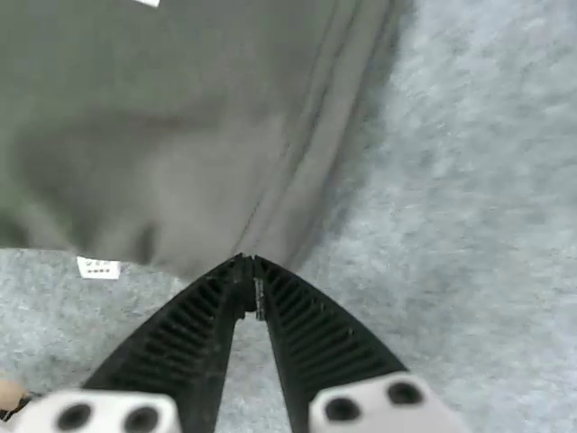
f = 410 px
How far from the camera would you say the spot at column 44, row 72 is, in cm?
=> The spot at column 44, row 72 sits about 15.0 cm away.
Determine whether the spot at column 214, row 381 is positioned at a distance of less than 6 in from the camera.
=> Yep
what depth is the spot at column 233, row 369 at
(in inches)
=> 8.4 in, roughly.
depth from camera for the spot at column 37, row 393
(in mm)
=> Looks like 218 mm.
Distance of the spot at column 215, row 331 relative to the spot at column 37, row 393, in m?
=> About 0.181 m apart.
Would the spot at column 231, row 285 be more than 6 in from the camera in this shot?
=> Nope
